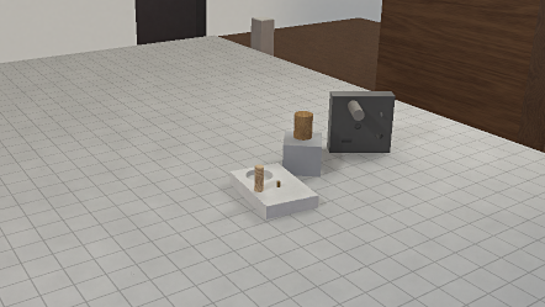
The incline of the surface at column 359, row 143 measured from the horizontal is 90 deg.
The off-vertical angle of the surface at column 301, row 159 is 0 deg.
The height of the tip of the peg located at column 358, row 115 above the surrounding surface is 47 millimeters.
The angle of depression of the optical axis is 23 deg.
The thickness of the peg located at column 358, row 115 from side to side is 18 millimeters.
